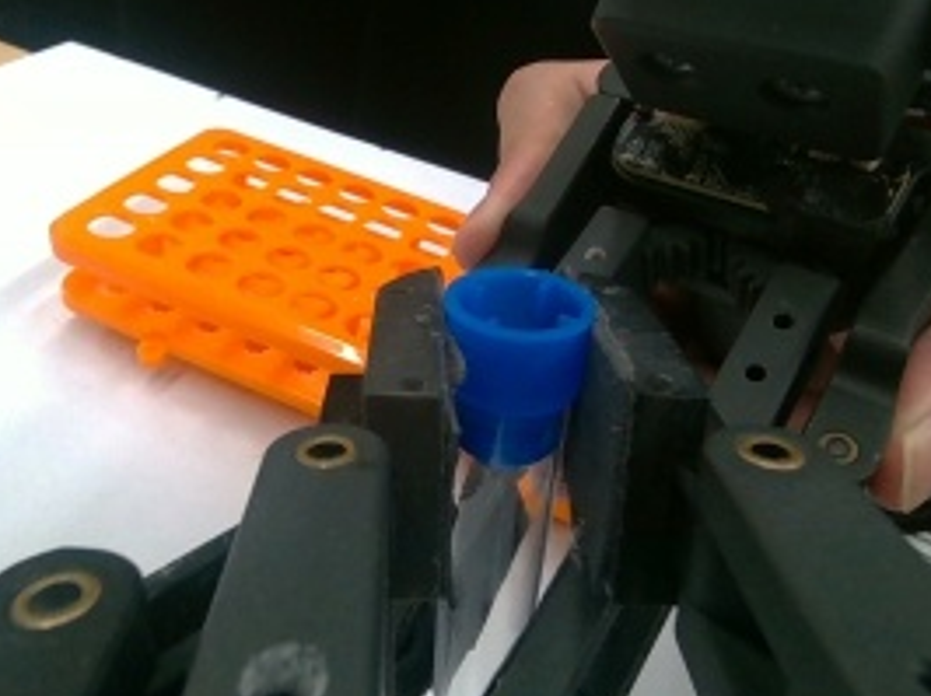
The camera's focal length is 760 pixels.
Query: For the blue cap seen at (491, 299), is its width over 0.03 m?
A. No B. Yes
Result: A
